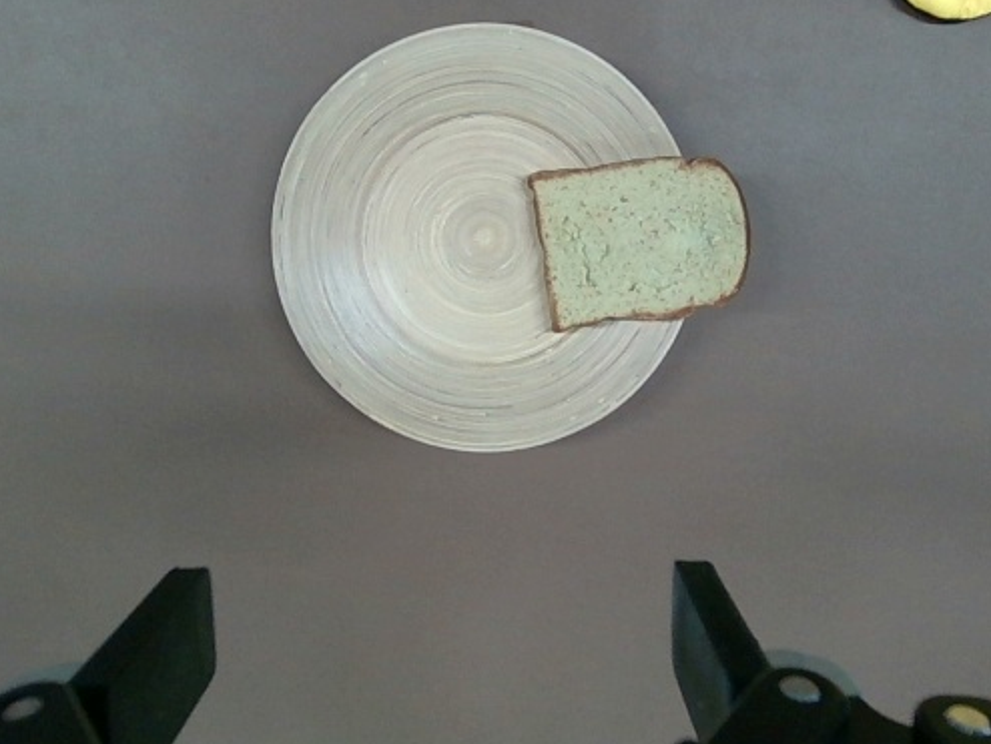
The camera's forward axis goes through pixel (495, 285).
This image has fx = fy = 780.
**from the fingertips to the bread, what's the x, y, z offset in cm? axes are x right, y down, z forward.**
11.1, -9.1, 36.6

